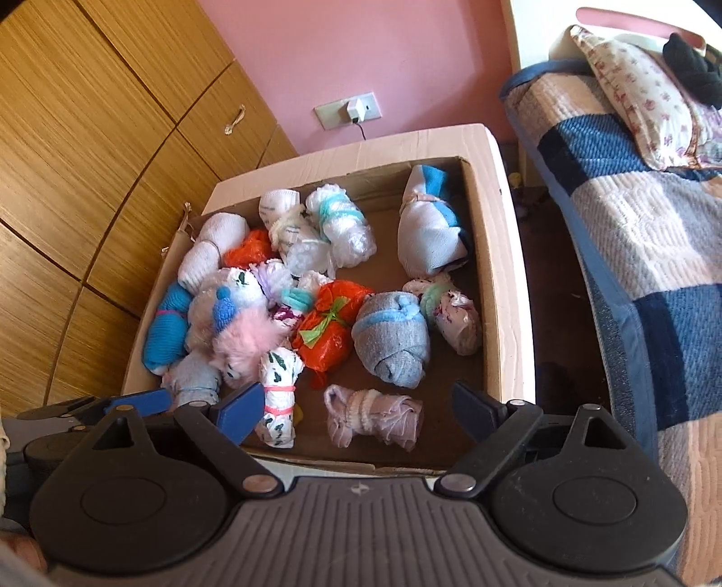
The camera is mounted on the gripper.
Query: For this photo, is point <578, 250> or point <205, 284> closer to the camera? Reply in plain English.
Result: Point <578, 250> and point <205, 284> differ in depth, and the closer of them is point <205, 284>.
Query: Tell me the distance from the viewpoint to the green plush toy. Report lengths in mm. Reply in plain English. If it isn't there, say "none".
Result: none
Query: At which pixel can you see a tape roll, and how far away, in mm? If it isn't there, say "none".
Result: none
Query: Where in the image can you see a quilted bed? If it isn't there, say "none".
Result: <631, 216>
Query: Between point <159, 156> and the pink fluffy toy seen at <246, 345>, what's the distance? Report lengths in mm. Reply in plain English. If it isn't there, say "none".
Result: distance from point <159, 156> to the pink fluffy toy seen at <246, 345> is roughly 453 millimeters
Query: Find the real distance, not the image one, between the grey sock roll seen at <392, 345> and point <570, 62>. Report lengths in mm. Reply in plain English. If it isn't there, say "none".
Result: The real-world distance between the grey sock roll seen at <392, 345> and point <570, 62> is approximately 783 millimeters.
